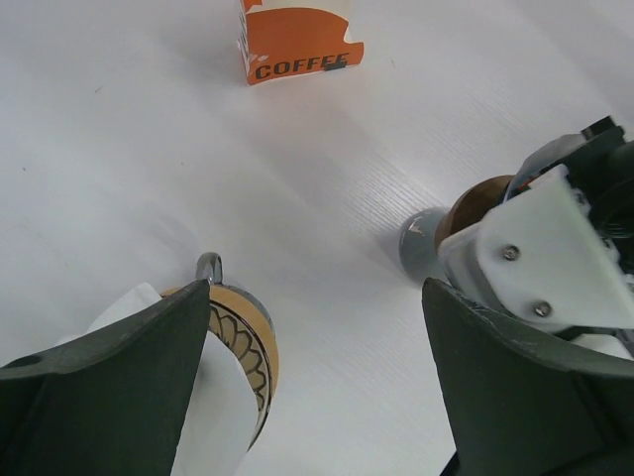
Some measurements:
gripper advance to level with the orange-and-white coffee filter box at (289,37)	0.27 m
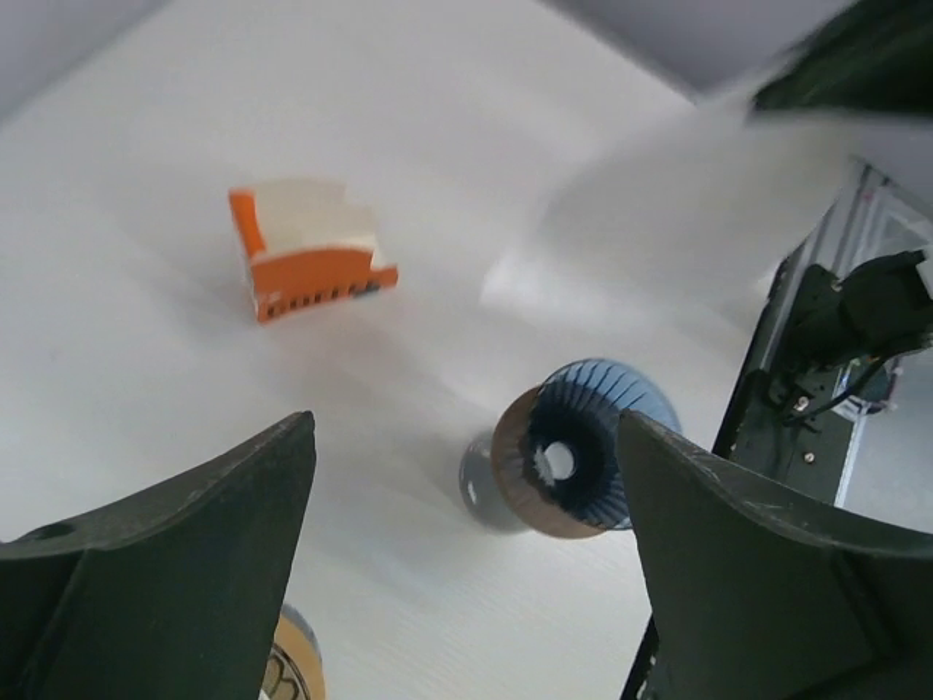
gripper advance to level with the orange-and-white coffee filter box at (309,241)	0.23 m
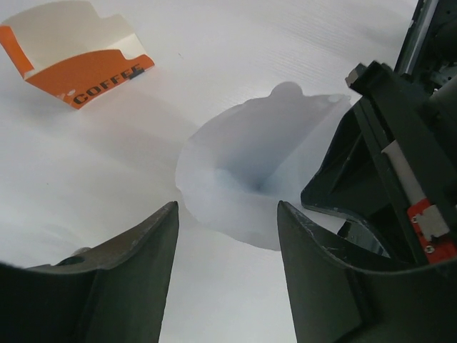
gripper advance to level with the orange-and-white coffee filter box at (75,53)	0.19 m
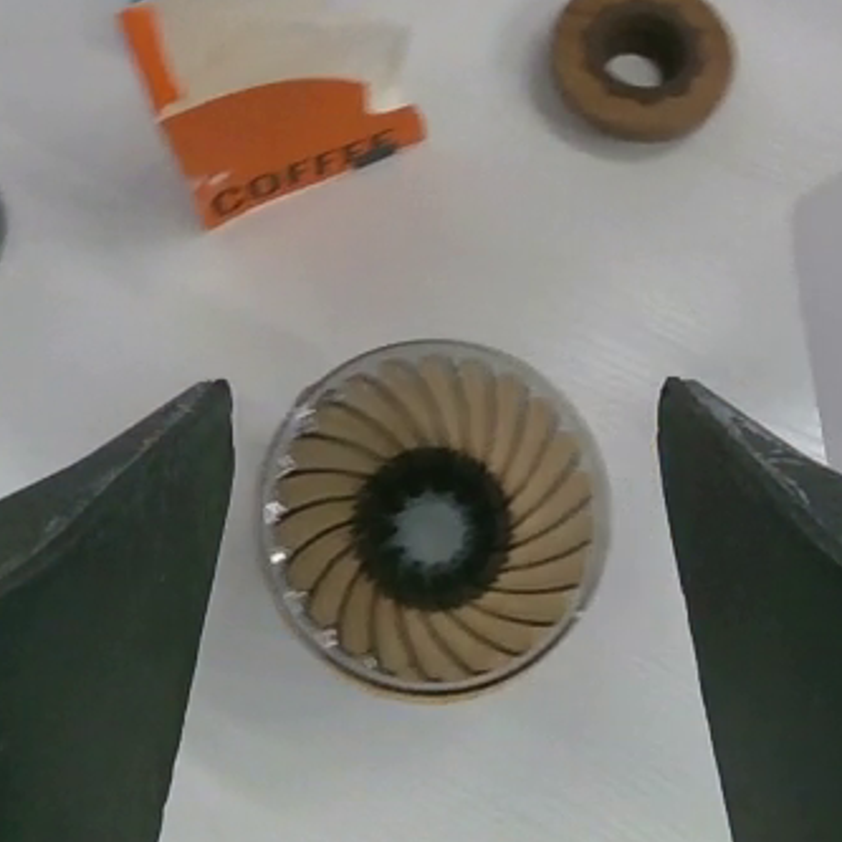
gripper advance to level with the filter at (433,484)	0.10 m
